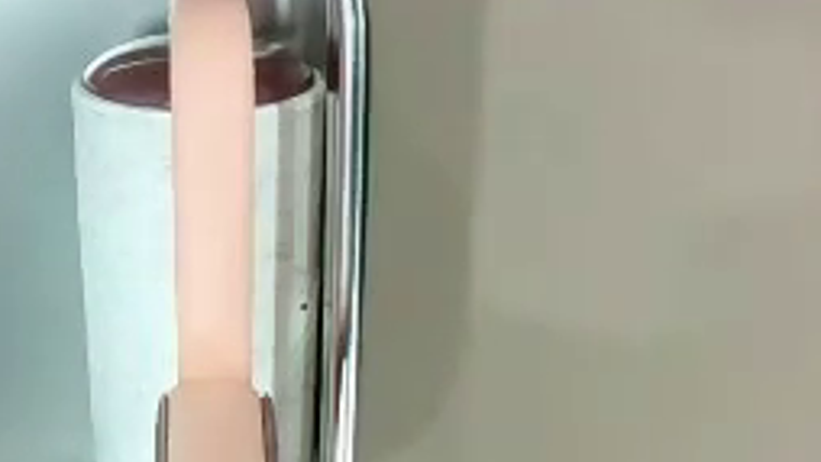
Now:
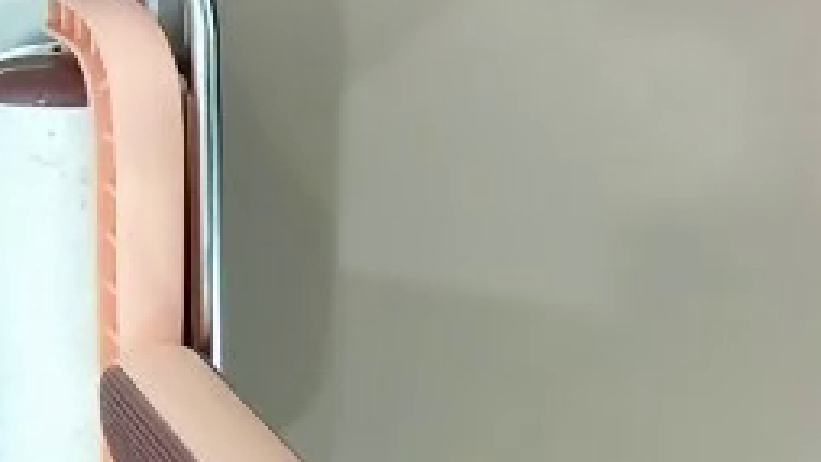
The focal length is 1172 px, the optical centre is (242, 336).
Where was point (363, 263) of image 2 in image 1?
[497, 271]
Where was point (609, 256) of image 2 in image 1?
[751, 270]
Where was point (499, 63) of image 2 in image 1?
[646, 62]
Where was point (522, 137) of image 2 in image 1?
[667, 141]
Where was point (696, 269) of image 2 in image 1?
out of view
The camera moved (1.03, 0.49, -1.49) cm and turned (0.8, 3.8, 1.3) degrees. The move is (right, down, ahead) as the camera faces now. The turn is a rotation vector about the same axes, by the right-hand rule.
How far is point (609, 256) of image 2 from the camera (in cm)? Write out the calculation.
Same point in image 1: (751, 270)
Lens distortion: too large to triangulate
Depth ≈ 26.3 cm
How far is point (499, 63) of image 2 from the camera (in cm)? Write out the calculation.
Same point in image 1: (646, 62)
Lens distortion: too large to triangulate
Depth ≈ 24.4 cm
